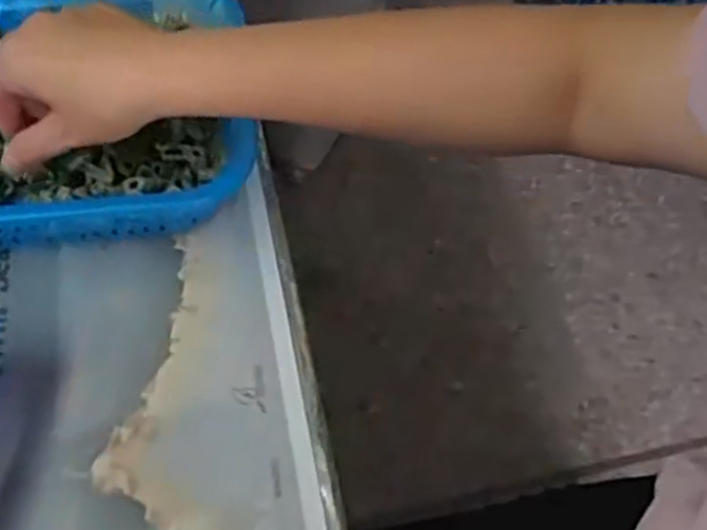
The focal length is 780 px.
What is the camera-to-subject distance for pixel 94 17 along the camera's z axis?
40.2 cm

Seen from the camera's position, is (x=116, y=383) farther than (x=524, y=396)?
No

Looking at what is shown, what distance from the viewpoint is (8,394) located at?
16.08 inches

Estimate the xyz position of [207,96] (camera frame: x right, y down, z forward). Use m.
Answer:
(-0.072, -0.084, 0.381)

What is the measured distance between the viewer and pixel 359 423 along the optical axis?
1.133 metres

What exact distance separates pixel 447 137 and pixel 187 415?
0.192 meters

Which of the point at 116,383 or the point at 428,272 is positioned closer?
the point at 116,383

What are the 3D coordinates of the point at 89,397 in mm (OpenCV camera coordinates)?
(-134, 66, 407)

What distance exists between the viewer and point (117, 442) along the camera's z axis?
0.397 m

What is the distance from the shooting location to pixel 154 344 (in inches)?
16.73

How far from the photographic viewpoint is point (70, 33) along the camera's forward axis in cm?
39.5

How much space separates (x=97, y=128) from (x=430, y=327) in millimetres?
889

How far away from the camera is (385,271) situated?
49.82 inches

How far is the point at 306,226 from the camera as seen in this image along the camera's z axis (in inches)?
49.82

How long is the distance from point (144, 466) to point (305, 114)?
0.617ft

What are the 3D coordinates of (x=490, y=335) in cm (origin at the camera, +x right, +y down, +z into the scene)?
(21.3, 10.5, 123.6)

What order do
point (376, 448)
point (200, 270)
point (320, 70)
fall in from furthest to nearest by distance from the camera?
point (376, 448) → point (200, 270) → point (320, 70)

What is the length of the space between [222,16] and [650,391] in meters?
0.945

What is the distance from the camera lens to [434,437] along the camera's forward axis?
1143mm

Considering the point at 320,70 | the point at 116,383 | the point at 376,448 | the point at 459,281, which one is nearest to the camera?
the point at 320,70

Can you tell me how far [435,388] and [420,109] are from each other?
85.2 centimetres

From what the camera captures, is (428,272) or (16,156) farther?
(428,272)

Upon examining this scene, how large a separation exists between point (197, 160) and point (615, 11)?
25.2 cm
